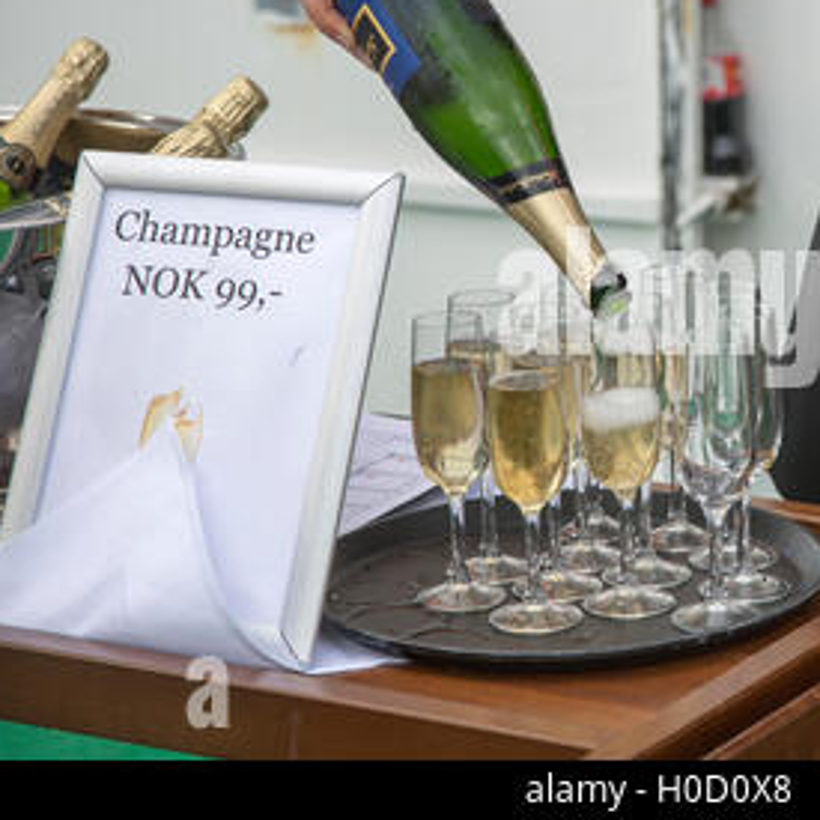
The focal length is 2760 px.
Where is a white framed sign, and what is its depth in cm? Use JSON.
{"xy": [213, 362], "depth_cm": 168.4}
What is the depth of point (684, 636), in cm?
158.6
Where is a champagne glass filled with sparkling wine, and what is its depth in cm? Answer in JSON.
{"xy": [624, 448], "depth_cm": 164.1}
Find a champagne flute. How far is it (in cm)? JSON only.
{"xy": [720, 445], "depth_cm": 164.8}
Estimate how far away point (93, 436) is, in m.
1.71
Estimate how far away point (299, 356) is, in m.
1.66
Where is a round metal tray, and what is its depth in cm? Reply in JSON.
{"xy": [475, 642], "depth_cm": 159.7}
